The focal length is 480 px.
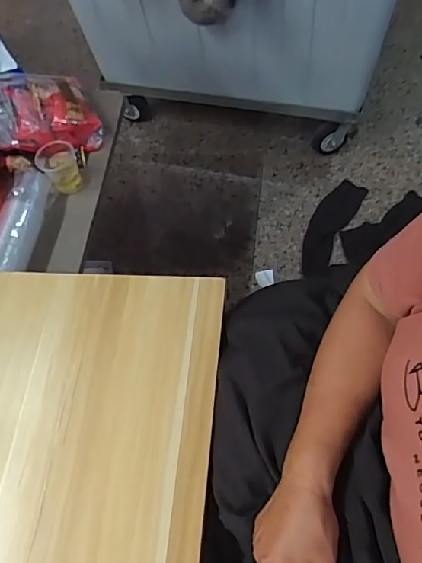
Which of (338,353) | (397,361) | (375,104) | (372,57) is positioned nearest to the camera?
(397,361)

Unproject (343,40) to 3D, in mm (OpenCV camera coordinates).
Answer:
(319, -580, 1171)

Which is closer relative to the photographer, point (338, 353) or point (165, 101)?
point (338, 353)

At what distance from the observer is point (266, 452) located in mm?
435

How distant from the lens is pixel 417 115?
5.056 ft

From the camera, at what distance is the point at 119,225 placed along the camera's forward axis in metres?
1.43

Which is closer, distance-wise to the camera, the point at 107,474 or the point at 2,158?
the point at 107,474

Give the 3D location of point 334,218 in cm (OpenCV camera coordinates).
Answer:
(35.8, -18.2, 138.9)

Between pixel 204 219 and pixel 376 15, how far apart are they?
2.228 ft

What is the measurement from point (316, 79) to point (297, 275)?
517mm

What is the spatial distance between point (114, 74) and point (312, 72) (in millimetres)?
571

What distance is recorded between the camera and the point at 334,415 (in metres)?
0.40

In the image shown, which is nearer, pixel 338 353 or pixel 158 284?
pixel 338 353

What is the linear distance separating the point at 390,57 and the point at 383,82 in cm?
13.8

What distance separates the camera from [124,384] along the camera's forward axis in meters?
0.50

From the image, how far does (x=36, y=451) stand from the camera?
1.564 ft

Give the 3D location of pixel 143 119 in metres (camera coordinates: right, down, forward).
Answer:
(-0.224, -0.537, 1.616)

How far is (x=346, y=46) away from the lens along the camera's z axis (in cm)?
118.2

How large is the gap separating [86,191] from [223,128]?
839 millimetres

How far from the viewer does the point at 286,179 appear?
1.48 metres

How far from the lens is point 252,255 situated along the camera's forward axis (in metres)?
1.37

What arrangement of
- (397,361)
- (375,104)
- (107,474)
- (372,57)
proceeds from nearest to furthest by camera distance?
(397,361) < (107,474) < (372,57) < (375,104)

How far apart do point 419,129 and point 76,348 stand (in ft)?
4.54
